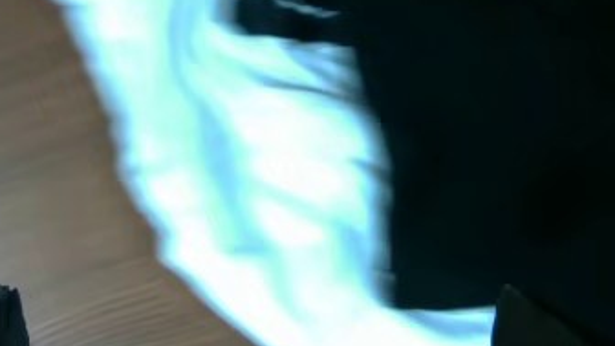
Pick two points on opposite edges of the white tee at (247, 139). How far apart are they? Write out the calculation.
Actual span ≈ 11.7 cm
Endpoints: (131, 191), (359, 91)
Span in the image = √((359 − 131)² + (191 − 91)²) = 249 px
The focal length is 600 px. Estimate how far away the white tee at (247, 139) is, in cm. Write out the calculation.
Distance = focal length × actual span / span in the image = 600 × 11.7 / 249 = 28.2 cm
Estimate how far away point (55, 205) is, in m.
0.280
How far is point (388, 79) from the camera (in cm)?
27.9
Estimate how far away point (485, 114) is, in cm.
27.7
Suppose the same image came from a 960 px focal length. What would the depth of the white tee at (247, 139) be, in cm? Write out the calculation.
Distance = focal length × actual span / span in the image = 960 × 11.7 / 249 = 45.1 cm
